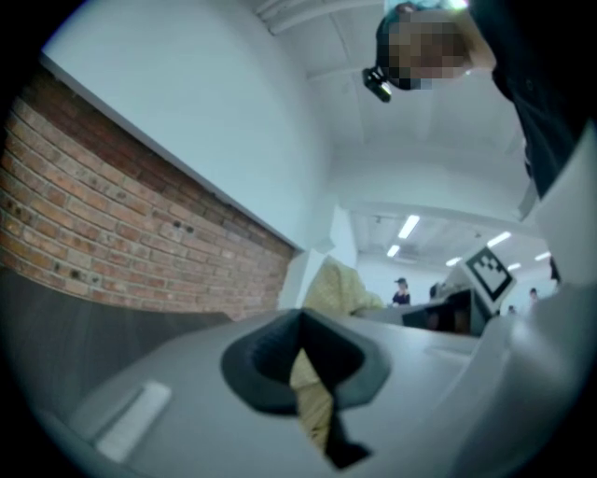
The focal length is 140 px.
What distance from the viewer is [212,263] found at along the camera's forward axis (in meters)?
0.725

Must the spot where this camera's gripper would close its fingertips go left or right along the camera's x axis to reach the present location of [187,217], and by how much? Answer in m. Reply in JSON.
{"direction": "left", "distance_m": 0.551}

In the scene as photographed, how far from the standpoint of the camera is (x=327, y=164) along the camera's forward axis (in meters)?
1.707

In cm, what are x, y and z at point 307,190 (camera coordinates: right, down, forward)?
(7.8, -47.4, 131.9)

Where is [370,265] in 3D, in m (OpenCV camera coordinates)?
(3.158, 1.151, 5.768)

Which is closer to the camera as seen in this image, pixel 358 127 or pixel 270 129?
pixel 270 129

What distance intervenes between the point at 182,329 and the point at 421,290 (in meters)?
6.967

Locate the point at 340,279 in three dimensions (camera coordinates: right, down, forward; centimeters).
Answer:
(4.7, 4.6, 15.5)

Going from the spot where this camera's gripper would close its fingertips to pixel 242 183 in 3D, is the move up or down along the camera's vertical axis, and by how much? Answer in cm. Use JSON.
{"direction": "up", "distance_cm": 35.3}

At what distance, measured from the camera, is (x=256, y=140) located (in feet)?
2.324

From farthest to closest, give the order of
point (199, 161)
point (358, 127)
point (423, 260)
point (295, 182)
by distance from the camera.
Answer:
point (423, 260) > point (358, 127) > point (295, 182) > point (199, 161)

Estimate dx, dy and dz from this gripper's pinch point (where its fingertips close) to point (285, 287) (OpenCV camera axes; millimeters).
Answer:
(-148, 443, 1310)

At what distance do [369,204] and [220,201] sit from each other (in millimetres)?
1509

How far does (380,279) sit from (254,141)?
6.398 m

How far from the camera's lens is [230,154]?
0.591 metres

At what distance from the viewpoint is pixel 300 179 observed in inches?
46.85

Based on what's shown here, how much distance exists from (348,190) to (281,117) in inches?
43.15

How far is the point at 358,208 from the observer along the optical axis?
5.480 feet

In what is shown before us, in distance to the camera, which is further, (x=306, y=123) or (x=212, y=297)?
(x=306, y=123)

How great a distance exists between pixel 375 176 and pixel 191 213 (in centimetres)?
183.2

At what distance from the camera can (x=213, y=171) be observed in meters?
0.535

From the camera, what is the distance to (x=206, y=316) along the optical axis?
64.6 centimetres

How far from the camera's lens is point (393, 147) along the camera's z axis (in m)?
1.517

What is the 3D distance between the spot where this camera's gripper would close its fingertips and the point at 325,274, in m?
0.061

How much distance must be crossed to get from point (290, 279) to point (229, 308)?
2.274ft

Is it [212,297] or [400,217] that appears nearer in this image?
[212,297]

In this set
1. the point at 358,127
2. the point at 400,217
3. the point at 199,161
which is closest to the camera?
the point at 199,161
